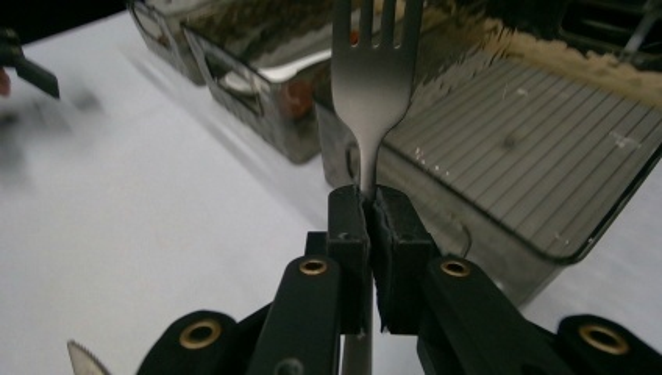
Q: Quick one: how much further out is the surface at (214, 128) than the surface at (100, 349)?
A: 12.2 cm
